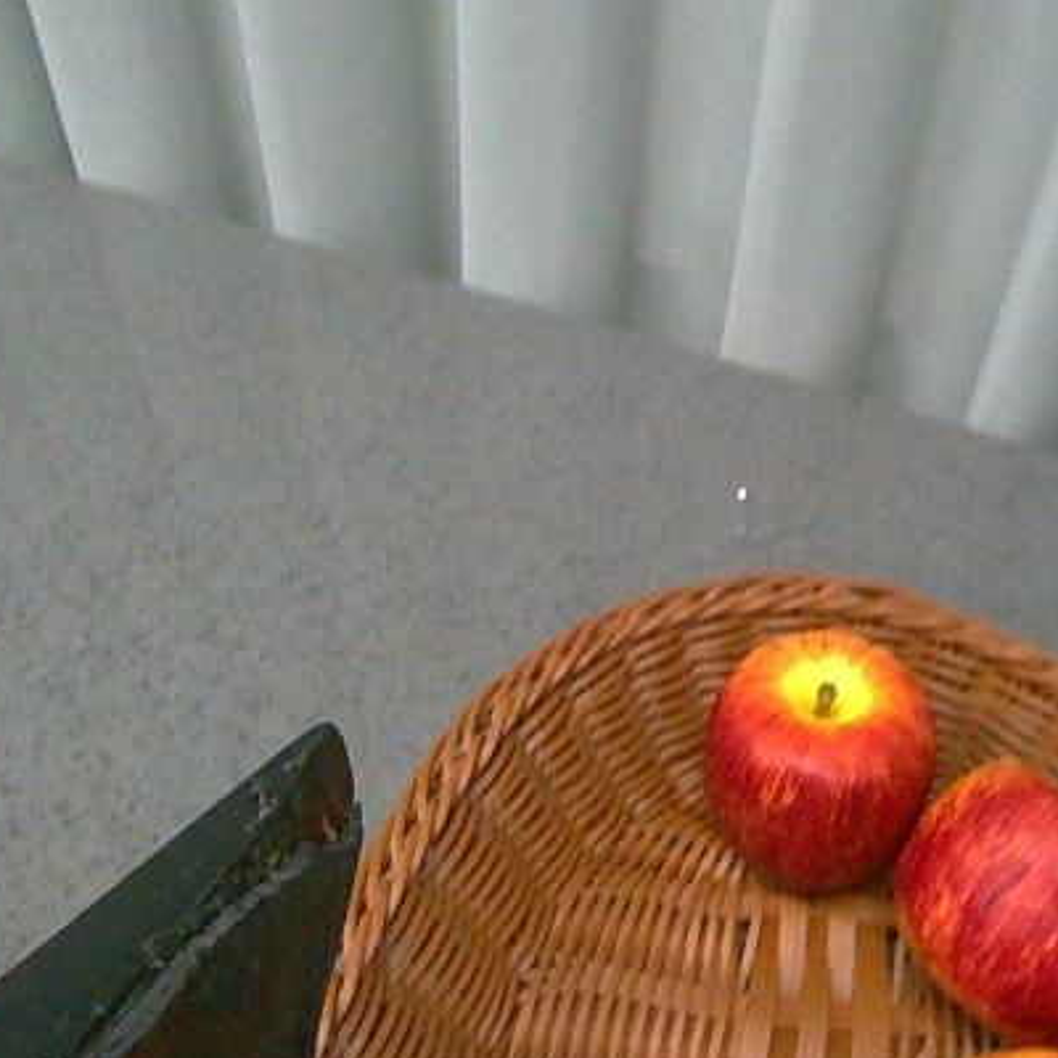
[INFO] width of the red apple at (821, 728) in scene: 6.4 cm.
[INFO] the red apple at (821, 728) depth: 29.6 cm.
